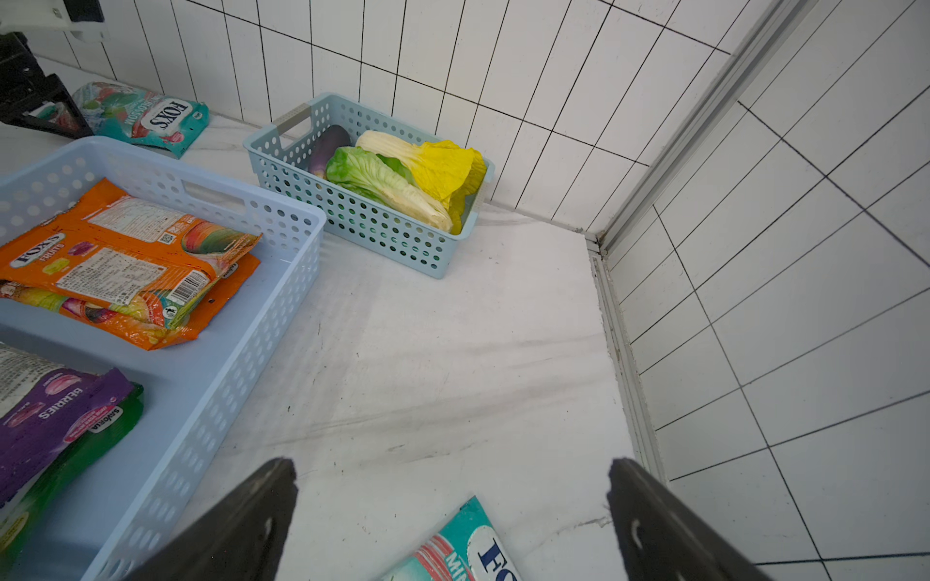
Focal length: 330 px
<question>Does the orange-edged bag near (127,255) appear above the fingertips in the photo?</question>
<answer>yes</answer>
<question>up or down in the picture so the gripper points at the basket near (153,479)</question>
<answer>down</answer>
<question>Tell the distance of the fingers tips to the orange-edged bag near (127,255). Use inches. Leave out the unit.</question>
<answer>15.1</answer>
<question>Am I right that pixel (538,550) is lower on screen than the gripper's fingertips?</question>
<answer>yes</answer>
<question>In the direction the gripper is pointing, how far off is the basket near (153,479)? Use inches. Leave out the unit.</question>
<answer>2.3</answer>
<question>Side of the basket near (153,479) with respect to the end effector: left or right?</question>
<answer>left</answer>
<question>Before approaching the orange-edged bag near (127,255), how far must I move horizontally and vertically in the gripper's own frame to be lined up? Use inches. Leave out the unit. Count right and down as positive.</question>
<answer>[-12.2, 0.8]</answer>
